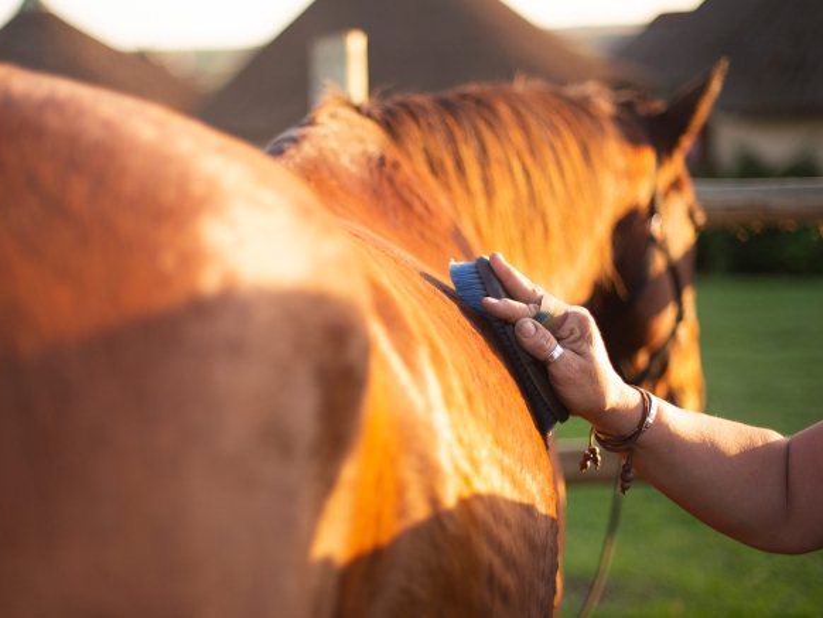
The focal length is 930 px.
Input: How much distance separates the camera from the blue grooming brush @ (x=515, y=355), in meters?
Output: 0.828 meters
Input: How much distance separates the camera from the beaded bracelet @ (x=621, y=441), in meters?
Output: 0.854 meters
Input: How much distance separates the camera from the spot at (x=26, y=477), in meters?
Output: 0.507 meters
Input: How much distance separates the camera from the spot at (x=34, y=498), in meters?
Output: 0.507 meters
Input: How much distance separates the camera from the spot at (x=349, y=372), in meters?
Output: 0.559 meters
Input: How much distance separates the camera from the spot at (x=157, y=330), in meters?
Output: 0.521 meters
